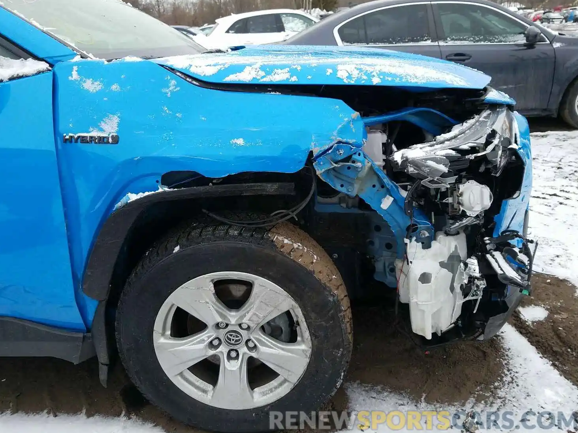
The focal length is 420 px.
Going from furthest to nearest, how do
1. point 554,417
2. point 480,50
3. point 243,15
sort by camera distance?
point 243,15, point 480,50, point 554,417

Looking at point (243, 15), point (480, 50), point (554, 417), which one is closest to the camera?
point (554, 417)

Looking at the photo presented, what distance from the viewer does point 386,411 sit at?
6.33ft

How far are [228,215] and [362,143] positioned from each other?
0.59 meters

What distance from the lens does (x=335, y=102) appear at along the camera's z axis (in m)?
1.58

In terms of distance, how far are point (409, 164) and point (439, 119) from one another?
56 cm

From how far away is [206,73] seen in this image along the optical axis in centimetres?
159

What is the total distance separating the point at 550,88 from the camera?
534 centimetres

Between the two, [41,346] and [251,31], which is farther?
[251,31]

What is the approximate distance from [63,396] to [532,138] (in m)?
5.83

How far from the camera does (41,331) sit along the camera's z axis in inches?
66.8

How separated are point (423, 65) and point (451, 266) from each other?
940 mm

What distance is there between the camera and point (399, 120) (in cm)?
198

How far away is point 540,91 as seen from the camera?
535 centimetres

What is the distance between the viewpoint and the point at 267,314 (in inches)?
65.7

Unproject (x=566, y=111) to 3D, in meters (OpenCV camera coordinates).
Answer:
(3.62, -1.38, 5.55)

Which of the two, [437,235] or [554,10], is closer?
[437,235]

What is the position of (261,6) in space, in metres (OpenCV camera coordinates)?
(-2.57, -19.49, 38.47)

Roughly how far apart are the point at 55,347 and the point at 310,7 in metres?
32.3

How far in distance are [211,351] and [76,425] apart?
0.76m

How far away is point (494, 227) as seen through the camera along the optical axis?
1825 mm

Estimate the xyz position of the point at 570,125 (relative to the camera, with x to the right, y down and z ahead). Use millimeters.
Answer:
(3808, -1233, 5756)

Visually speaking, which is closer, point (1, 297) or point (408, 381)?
point (1, 297)
